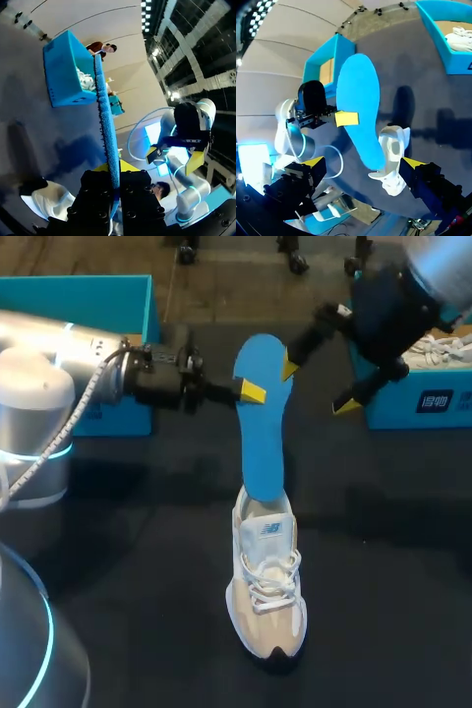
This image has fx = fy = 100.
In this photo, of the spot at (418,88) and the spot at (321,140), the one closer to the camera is the spot at (418,88).
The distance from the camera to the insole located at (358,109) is 0.181 m.
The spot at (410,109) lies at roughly 0.327 m from the camera.
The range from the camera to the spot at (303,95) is 0.208 m.
